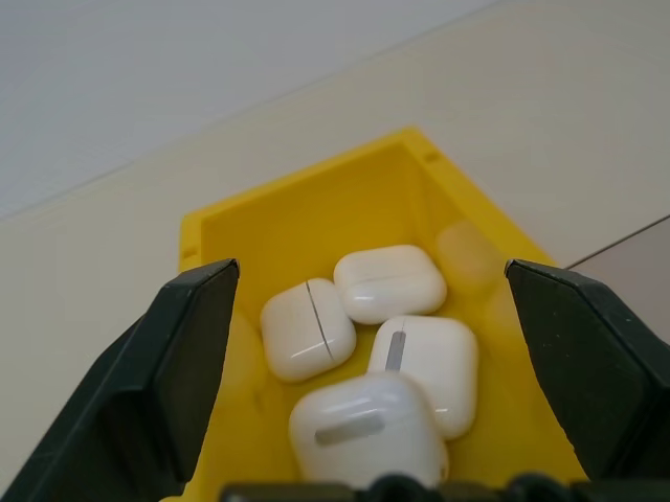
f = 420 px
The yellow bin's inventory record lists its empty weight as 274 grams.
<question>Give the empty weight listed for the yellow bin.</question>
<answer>274 grams</answer>
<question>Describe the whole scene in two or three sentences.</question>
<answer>A yellow bin holding four glossy white rounded cases sits on a pale surface. Two dark gripper fingers reach in from the left and right edges of the view. The background is plain and light-coloured.</answer>
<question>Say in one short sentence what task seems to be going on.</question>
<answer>The gripper seems to be picking white cases from, or placing them into, a yellow bin.</answer>
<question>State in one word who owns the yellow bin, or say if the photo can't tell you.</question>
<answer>Unknown</answer>
<question>Estimate how far from the lens the white cases at (366, 433) is.</question>
<answer>136 millimetres.</answer>
